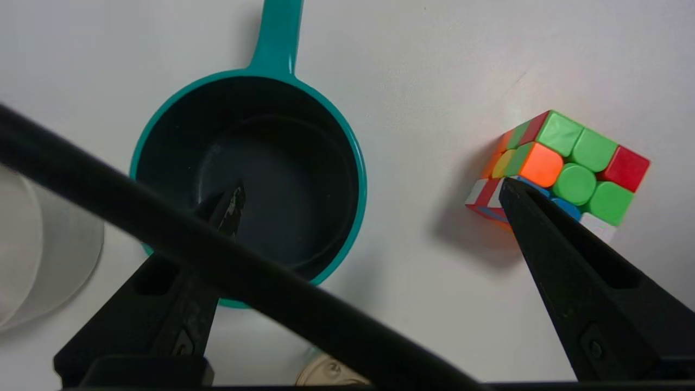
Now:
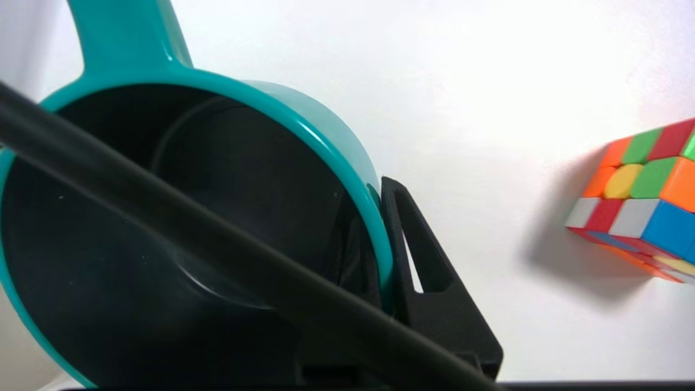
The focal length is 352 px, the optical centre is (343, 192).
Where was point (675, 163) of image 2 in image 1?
[531, 147]
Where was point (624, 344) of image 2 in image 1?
[510, 304]
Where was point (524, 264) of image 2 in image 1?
[431, 235]
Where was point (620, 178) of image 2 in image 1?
[502, 162]
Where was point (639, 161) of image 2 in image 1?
[514, 146]
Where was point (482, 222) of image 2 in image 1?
[396, 198]
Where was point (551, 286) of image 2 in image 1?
[452, 255]
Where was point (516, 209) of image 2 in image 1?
[425, 188]
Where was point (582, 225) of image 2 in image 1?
[474, 201]
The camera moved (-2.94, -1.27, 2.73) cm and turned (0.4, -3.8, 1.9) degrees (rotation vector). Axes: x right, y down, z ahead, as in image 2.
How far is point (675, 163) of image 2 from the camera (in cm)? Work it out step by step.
Same point in image 1: (531, 147)
Lens distortion: small
Corrected for the turn = (531, 147) rotated by (-0.4, 3.8, -1.9) degrees = (560, 141)
Disparity in x = 560 - 675 = -115 px
Pixels from centre = 560 - 343 = 217 px
Depth = (focal length * move right - pixels from centre * move ahead) / disparity = (352 * (-2.94) - 217 * 2.73) / (-115) = (-1034.88 - 592.41) / (-115) = -1627.29 / (-115) = 14.2 cm
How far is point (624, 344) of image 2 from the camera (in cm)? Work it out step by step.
Same point in image 1: (510, 304)
Lens distortion: small
Corrected for the turn = (510, 304) rotated by (-0.4, 3.8, -1.9) degrees = (544, 305)
Disparity in x = 544 - 624 = -80 px
Pixels from centre = 544 - 343 = 201 px
Depth = (focal length * move right - pixels from centre * move ahead) / disparity = (352 * (-2.94) - 201 * 2.73) / (-80) = (-1034.88 - 548.73) / (-80) = -1583.61 / (-80) = 19.8 cm
